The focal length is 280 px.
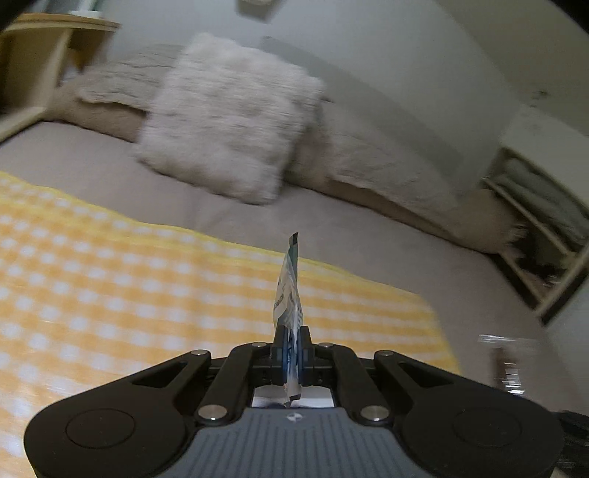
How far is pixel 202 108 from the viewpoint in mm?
486

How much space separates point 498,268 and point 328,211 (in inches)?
44.30

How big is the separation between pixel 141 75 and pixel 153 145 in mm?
241

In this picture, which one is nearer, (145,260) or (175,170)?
(145,260)

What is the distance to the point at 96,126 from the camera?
19.86 inches

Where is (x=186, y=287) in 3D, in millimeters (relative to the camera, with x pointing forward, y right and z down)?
(343, -144, 26)

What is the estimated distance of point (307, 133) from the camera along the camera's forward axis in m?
0.745

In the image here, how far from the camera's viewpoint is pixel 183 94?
18.68 inches

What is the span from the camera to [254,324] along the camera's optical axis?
1.152 feet

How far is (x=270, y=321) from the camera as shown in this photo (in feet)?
1.205

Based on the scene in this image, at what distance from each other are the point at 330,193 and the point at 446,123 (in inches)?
34.01

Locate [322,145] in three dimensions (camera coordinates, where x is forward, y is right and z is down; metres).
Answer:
(0.789, 0.086, -0.381)

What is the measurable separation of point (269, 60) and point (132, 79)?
1.160 feet

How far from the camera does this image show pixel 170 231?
1.325 ft

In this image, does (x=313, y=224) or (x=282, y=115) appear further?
(x=313, y=224)

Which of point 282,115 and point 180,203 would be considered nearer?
point 180,203

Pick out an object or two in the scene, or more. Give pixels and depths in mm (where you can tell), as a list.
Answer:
- cloth (110,287): 286 mm
- flat packet (289,294)

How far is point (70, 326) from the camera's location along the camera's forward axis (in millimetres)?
221
